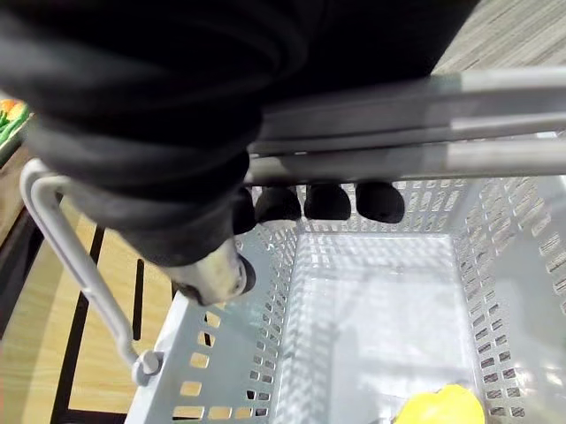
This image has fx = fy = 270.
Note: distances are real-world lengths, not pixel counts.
1. Based on this photo, what's the distance between the point at [309, 306] and the point at [229, 234]? Round it. Don't use digits.
Twenty-nine centimetres.
2. I need to know: is the point at [285, 273] over 14 centimetres from the camera? Yes or no?
Yes.
3. Report the depth value at the basket handle at pixel [443, 155]. Round it. Don't use digits.
Seven centimetres.
4. which one is more distant the point at [414, 209] or the point at [319, 249]
The point at [319, 249].
5. Figure out whether the point at [392, 296] or the point at [110, 224] is nearer the camera.
The point at [110, 224].
6. If I'm looking through this camera, how far away is the point at [229, 234]? Round it. Don't use digits.
Eight centimetres.
7. Tell me the distance between the camera and the point at [309, 306]. Round it. Don't use digits.
Thirty-five centimetres.
